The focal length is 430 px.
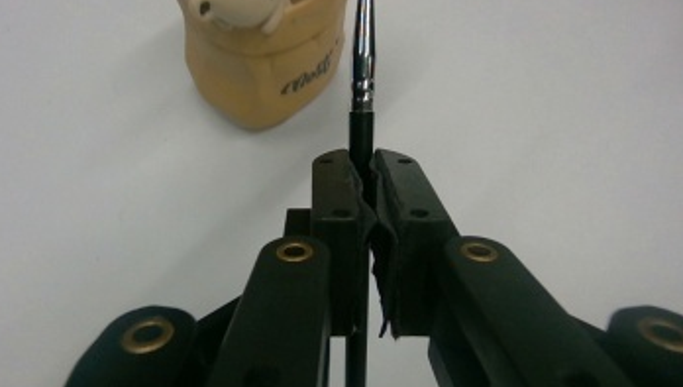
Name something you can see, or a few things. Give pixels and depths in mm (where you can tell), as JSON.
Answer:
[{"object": "silver ferrule", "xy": [364, 48]}, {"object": "cup", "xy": [263, 67], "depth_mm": 189}]

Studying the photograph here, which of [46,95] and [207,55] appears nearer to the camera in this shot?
[207,55]

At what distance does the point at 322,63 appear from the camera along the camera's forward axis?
213 millimetres

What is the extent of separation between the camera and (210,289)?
205mm

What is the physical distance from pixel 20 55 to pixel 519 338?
0.981ft

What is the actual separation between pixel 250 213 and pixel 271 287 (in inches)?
6.44

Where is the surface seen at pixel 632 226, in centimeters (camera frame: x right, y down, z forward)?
(15.9, 1.8, 23.5)

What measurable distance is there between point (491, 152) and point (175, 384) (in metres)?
0.228

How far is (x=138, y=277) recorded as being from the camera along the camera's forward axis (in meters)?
0.204

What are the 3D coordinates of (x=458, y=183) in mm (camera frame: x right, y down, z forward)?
(64, -5, 236)

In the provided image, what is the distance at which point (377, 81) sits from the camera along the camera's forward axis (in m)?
0.256

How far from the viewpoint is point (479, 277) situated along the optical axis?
6.3 cm

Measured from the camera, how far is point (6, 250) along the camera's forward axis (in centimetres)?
20.3

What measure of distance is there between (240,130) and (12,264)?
0.425ft

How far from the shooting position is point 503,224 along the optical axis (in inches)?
9.03

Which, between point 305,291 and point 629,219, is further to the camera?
point 629,219

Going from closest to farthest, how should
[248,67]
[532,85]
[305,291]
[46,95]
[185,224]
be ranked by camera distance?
1. [305,291]
2. [248,67]
3. [185,224]
4. [46,95]
5. [532,85]

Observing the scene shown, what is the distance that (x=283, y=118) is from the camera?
0.231 metres
